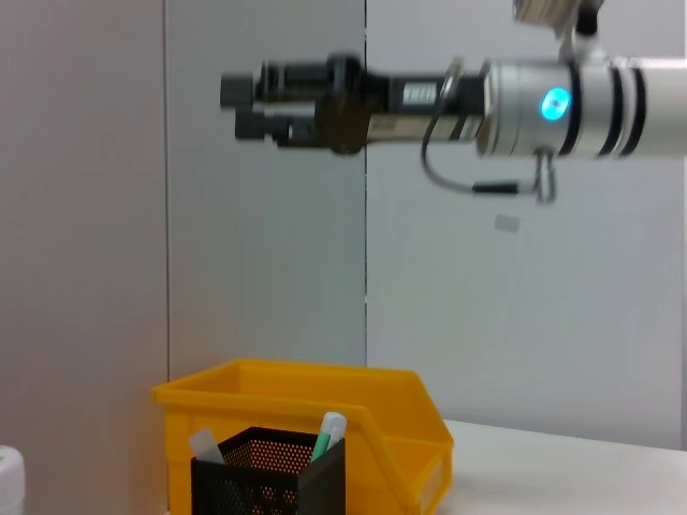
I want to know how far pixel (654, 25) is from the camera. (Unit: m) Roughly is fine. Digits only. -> 0.79
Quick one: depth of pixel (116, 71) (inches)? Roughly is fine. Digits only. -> 21
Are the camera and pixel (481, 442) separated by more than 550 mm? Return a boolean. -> true
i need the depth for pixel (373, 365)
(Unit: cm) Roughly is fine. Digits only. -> 95
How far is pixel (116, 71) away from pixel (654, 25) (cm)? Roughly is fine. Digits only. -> 63
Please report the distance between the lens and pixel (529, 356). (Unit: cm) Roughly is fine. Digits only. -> 86
